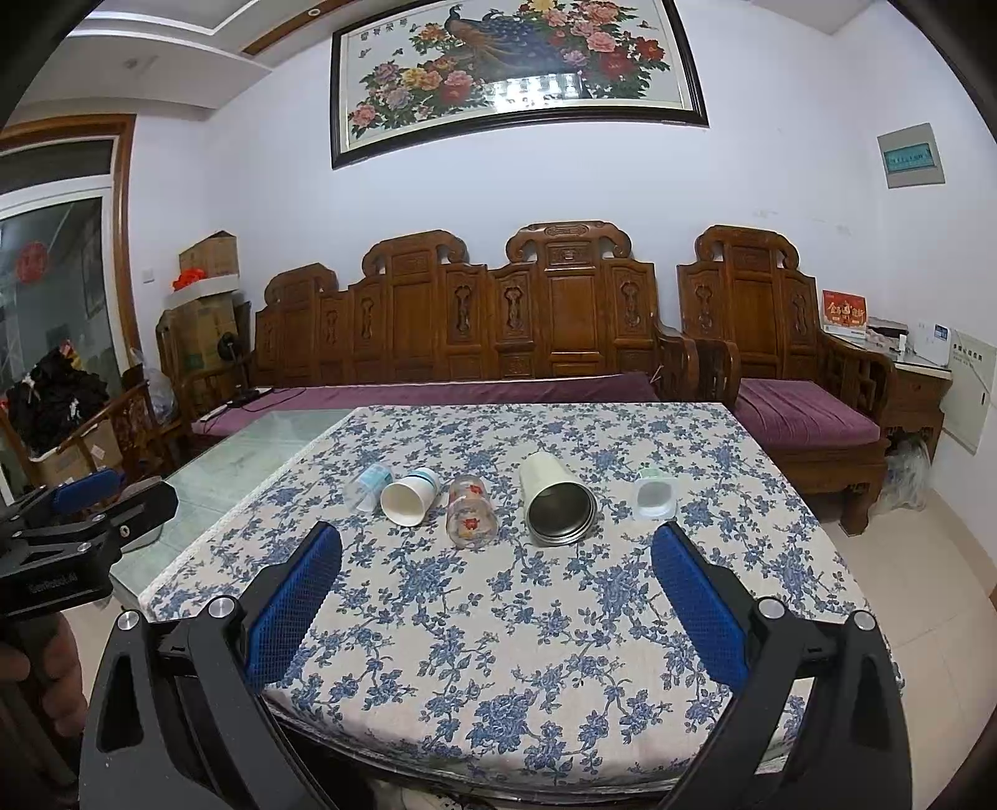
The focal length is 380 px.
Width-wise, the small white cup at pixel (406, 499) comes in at 0.064 m.
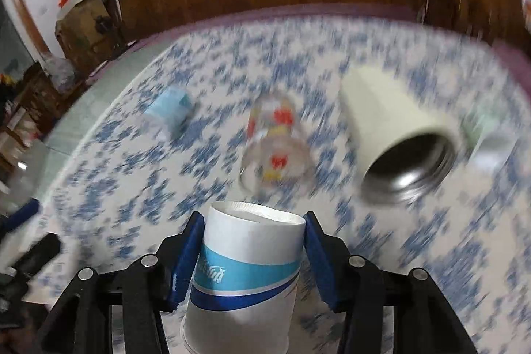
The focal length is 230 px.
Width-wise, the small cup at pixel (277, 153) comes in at 0.051 m.
